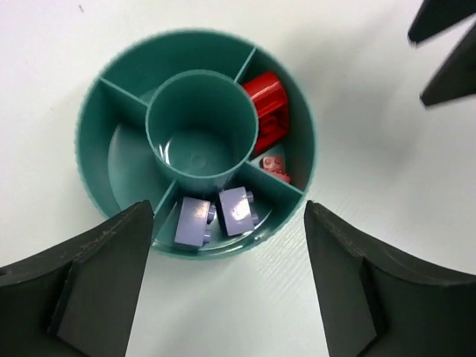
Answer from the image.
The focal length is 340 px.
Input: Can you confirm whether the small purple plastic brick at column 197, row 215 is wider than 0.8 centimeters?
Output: yep
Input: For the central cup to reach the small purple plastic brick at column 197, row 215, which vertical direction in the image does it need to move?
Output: down
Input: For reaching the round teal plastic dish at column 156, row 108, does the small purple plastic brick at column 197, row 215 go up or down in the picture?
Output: up
